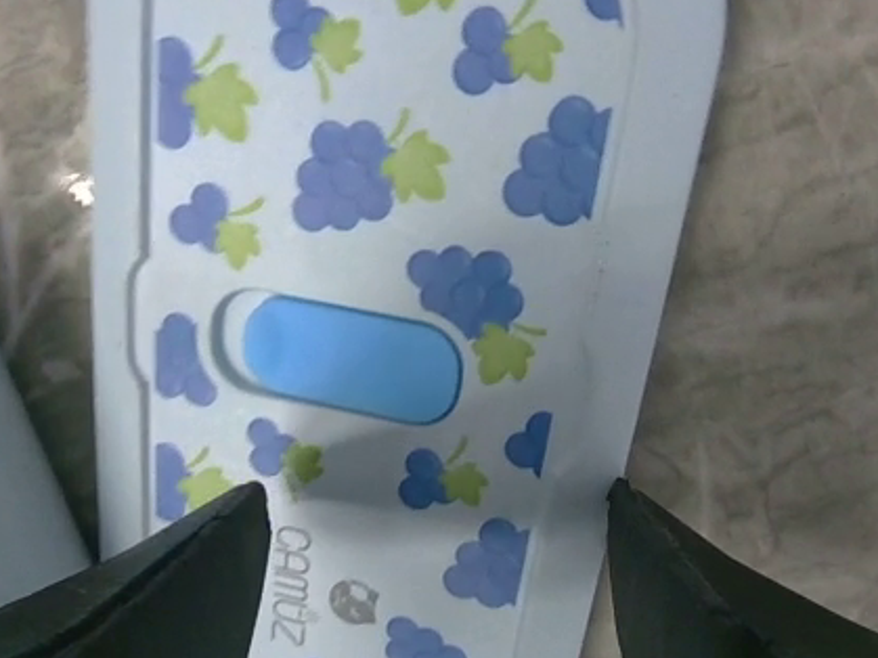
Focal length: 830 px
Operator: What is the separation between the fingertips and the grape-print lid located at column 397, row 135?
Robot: 64 mm
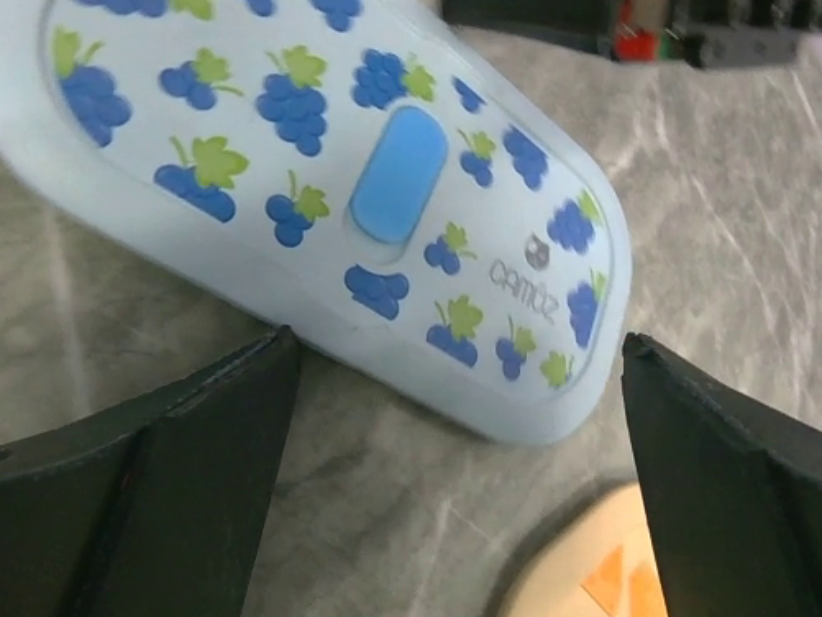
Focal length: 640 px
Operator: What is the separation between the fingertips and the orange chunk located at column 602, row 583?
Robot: 101 mm
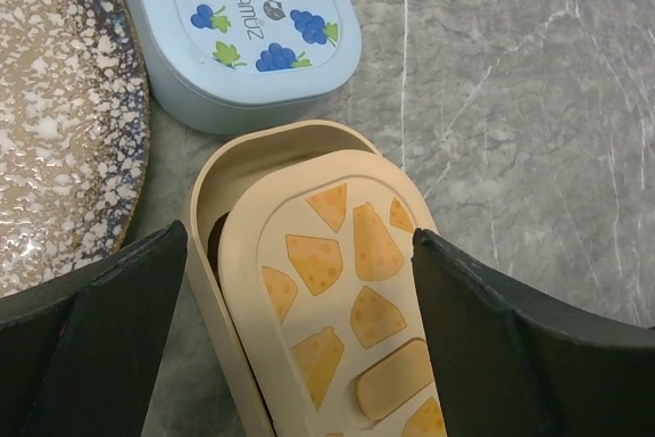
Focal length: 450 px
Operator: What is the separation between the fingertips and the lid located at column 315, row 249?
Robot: 28 mm
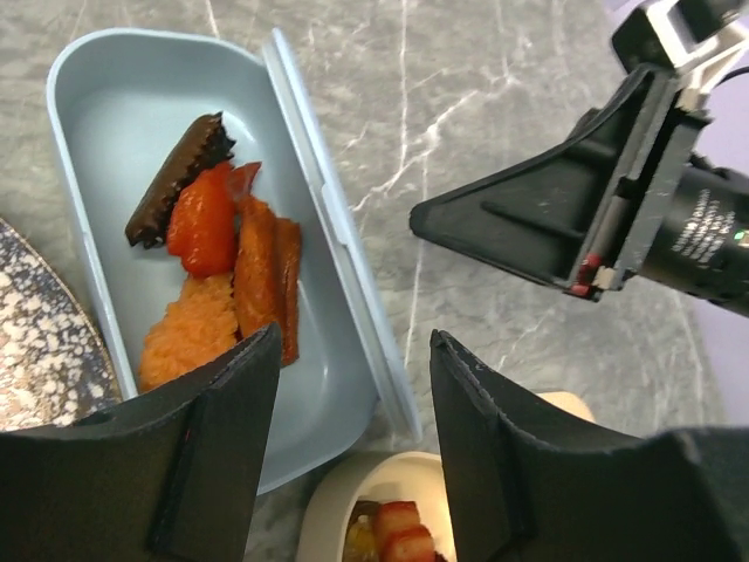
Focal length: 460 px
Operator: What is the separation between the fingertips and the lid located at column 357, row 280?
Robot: 27 mm
